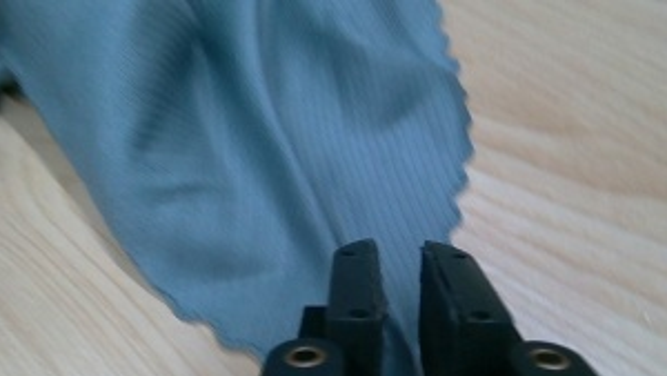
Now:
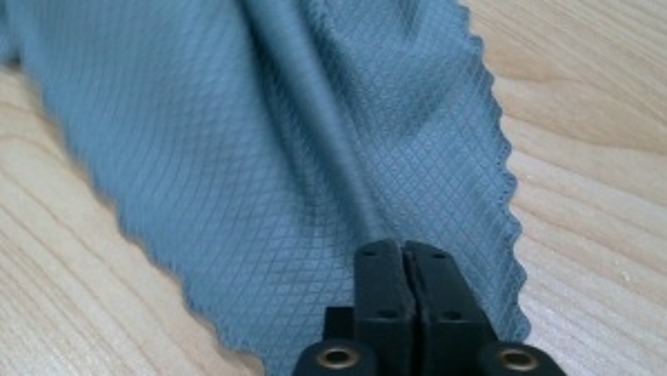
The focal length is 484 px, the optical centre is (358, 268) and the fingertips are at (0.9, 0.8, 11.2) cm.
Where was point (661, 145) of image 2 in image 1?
out of view
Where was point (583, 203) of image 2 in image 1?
[605, 247]
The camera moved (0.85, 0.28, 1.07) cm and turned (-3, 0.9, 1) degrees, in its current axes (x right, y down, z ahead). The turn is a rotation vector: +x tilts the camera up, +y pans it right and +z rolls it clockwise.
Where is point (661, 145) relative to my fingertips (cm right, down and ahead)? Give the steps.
Same point in image 1: out of view, so can't triangulate
Depth by eye ~ 14.0 cm
Right of the camera = (x - centre x) * depth / focal length = (661 - 358) * 14.0 / 484 = 8.8 cm
Down from the camera = (y - centre y) * depth / focal length = (145 - 268) * 14.0 / 484 = -3.6 cm
Offset = (right, down, depth) - fingertips = (8.8, -3.6, 14.0) - (0.9, 0.8, 11.2) = (7.9, -4.4, 2.8) cm
Between the fingers? no
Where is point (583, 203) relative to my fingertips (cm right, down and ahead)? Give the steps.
Same point in image 1: (605, 247)
Lens distortion: small
Without the rotation = (605, 247) rotated by (3, -0.9, -1) degrees = (596, 218)
Parallax in y = 218 - 203 = 15 px
Pixels from centre = 218 - 268 = -50 px
Depth = (focal length * move down - pixels from centre * move ahead) / parallax = (484 * 0.28 - (-50) * 1.07) / 15 = (135.52 - (-53.5)) / 15 = 189.02 / 15 = 12.6 cm
Right of the camera = (x - centre x) * depth / focal length = (583 - 358) * 12.6 / 484 = 5.9 cm
Down from the camera = (y - centre y) * depth / focal length = (203 - 268) * 12.6 / 484 = -1.7 cm
Offset = (right, down, depth) - fingertips = (5.9, -1.7, 12.6) - (0.9, 0.8, 11.2) = (5.0, -2.5, 1.4) cm
Between the fingers? no
